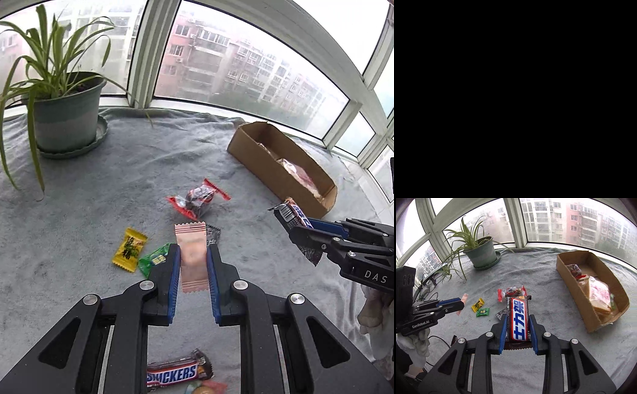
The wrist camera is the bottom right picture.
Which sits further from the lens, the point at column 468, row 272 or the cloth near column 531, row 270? It's the point at column 468, row 272.
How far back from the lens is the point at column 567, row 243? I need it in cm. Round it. It's about 37 cm away.
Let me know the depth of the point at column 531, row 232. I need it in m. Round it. About 0.39 m from the camera.
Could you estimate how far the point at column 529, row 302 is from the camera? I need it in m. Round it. Roughly 0.25 m from the viewpoint.
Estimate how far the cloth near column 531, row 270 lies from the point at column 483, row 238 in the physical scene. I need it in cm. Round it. Best guess: 31 cm.
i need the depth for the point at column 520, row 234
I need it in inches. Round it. Estimated at 15 in.
